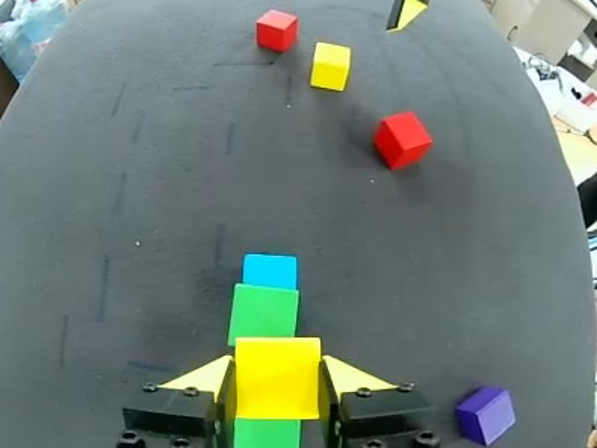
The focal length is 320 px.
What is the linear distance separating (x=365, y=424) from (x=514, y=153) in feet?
1.055

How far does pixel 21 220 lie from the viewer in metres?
0.204

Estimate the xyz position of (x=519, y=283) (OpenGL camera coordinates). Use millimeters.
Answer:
(191, -48, -222)

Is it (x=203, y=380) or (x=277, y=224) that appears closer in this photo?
(x=203, y=380)

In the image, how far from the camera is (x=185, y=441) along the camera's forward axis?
0.193 feet

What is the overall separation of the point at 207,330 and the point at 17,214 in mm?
212

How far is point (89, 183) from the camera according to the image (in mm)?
221

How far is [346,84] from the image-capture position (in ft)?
0.911

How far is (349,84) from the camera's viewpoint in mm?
278

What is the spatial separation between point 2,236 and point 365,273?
31.6cm

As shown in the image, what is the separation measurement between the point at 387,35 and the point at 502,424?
0.393 metres

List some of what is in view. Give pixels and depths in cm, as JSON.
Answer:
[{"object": "purple cube", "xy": [484, 412], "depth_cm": 15.7}, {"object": "top yellow cube", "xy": [277, 377], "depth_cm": 10.2}]

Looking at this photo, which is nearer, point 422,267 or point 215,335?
point 215,335

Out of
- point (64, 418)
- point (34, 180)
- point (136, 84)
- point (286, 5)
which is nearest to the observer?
point (64, 418)

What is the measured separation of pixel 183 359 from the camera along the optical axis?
0.602 feet

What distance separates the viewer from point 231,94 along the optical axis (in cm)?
26.2

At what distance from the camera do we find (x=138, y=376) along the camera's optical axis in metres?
0.175

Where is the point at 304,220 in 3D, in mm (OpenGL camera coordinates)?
(4, 3, -225)
